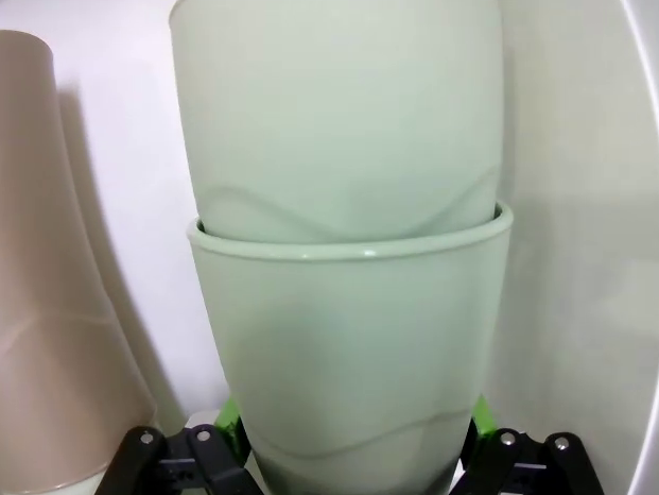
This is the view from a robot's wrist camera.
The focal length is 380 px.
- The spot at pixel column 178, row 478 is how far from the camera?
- I'd estimate 8.4 centimeters.
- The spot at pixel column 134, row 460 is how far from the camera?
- I'd estimate 7.5 centimeters.
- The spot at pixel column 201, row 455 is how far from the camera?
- I'd estimate 8.2 centimeters.
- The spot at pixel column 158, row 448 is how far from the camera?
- I'd estimate 8.2 centimeters.
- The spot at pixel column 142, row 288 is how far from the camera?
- I'd estimate 22.9 centimeters.
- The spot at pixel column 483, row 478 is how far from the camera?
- I'd estimate 7.3 centimeters.
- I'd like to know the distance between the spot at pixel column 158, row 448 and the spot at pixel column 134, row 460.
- roughly 0.8 centimeters
